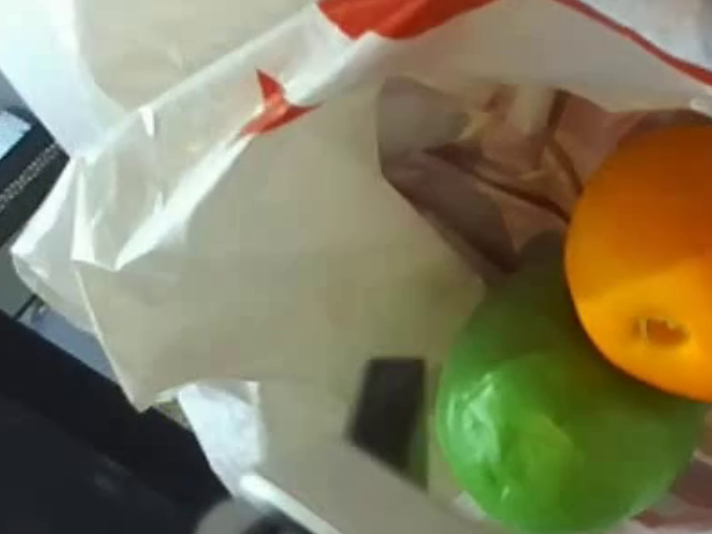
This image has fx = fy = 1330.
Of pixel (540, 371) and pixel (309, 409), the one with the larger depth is pixel (309, 409).
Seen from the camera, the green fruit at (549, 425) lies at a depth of 36.2 centimetres.
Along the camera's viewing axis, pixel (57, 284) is 39.4 centimetres out.
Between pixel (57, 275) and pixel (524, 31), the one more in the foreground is pixel (524, 31).
